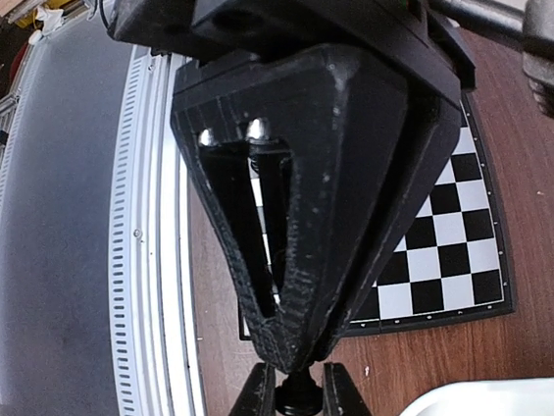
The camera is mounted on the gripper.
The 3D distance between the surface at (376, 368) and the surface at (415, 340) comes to 1.9 in.
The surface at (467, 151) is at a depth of 12.3 in.
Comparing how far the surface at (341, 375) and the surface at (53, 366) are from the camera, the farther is the surface at (53, 366).
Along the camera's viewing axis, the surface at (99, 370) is 14.4 in out.
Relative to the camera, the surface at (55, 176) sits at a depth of 18.9 in.
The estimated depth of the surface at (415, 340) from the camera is 11.5 in.
